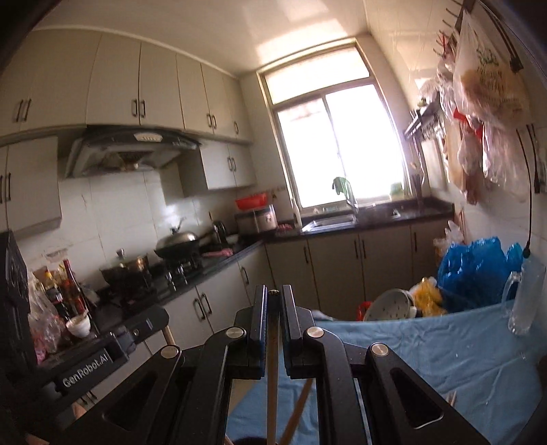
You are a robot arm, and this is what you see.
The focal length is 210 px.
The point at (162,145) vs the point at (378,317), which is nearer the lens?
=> the point at (378,317)
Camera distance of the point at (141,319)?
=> 12.1 cm
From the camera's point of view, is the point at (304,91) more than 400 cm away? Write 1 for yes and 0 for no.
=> 0
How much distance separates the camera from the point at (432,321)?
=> 36.5 cm
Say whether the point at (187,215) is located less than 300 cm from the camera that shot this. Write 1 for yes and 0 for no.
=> 1
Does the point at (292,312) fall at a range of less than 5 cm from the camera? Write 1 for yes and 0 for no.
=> 0
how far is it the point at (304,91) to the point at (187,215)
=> 168.7 cm
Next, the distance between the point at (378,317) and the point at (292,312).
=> 85.0 cm
